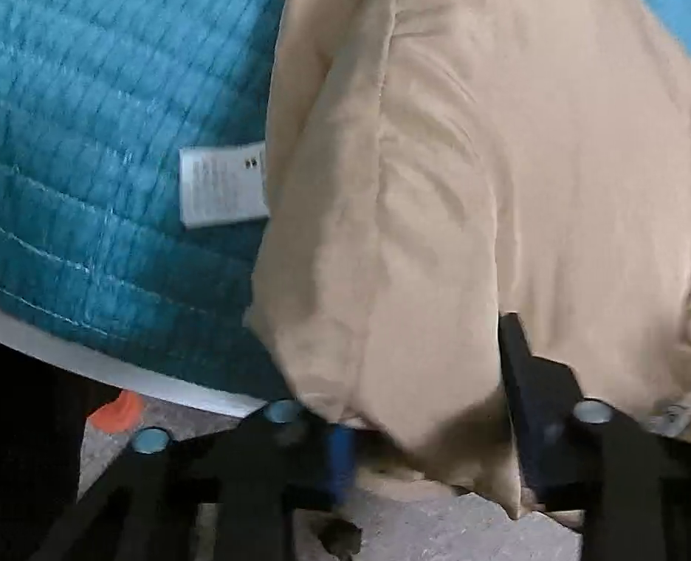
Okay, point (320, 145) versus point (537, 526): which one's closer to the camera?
Point (320, 145).

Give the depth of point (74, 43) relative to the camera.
126 millimeters.

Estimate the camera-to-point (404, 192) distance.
103 millimeters.

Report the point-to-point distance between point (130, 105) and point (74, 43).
35 millimeters.

